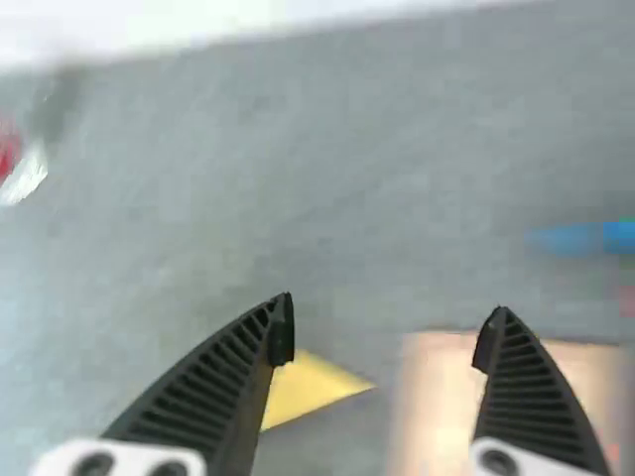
1. So how far away from us is the spot at (565, 238) in this picture? (Unit: millimetres) A rough figure will do. Digits only.
323
2. At what distance from the camera does the spot at (318, 212) appear? (Unit: millimetres) A rough figure will do. Digits only.
392
3. How distant is the spot at (546, 431) from the spot at (318, 212)? (Unit: millimetres) A rough figure will do. Digits only.
319
4. Say whether the spot at (124, 120) sits closer to the lens than the spot at (598, 218) does. True or false?
False.
5. Checking: how far is the spot at (124, 120) from the spot at (565, 238)? (Unit: millimetres) A rough figure will do. Digits only.
454
6. Which one is less deep in the scene, the spot at (446, 369) or the spot at (53, 382)?
spot at (446, 369)
